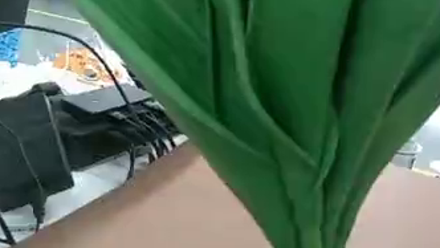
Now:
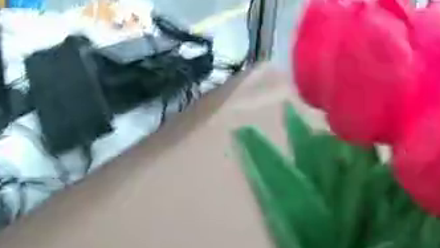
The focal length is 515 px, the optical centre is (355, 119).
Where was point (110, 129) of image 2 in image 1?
[69, 184]
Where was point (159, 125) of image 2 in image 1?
[125, 179]
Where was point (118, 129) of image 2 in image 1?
[79, 184]
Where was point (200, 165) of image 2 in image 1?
[165, 223]
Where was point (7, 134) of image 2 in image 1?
out of view
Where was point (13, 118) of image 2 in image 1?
out of view
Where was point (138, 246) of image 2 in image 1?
out of view
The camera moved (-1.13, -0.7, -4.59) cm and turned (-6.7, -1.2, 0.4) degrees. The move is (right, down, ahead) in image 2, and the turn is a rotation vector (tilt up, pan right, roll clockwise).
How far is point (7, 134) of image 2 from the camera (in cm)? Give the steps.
In image 1: out of view, so can't triangulate
Depth by eye: about 67.9 cm
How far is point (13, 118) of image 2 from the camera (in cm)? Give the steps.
In image 1: out of view, so can't triangulate
Depth by eye: about 71.9 cm
